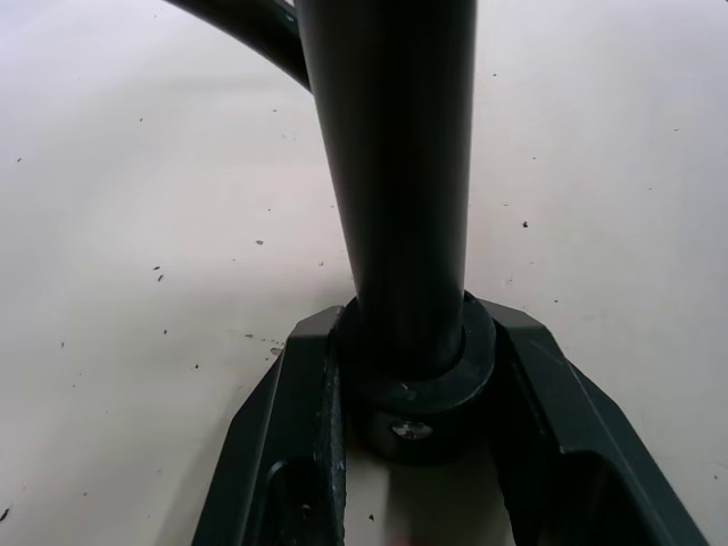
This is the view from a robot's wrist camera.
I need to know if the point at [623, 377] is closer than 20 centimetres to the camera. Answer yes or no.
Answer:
yes
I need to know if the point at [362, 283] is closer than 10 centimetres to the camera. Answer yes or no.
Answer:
yes
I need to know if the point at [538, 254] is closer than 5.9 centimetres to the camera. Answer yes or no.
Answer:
no
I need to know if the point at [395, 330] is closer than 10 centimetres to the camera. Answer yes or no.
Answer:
yes
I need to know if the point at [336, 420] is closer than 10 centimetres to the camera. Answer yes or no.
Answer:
yes
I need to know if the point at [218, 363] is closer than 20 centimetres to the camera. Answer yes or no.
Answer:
yes
